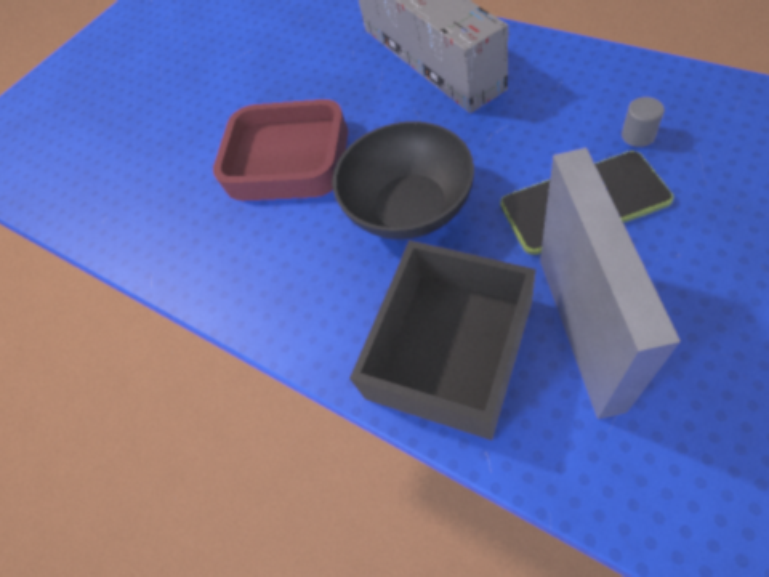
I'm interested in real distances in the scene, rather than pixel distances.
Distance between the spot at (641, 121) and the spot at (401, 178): 0.232 metres
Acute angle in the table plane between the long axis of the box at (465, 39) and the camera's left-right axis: 56 deg
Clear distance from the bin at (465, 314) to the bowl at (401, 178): 0.013 metres
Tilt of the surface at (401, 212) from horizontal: 0 deg
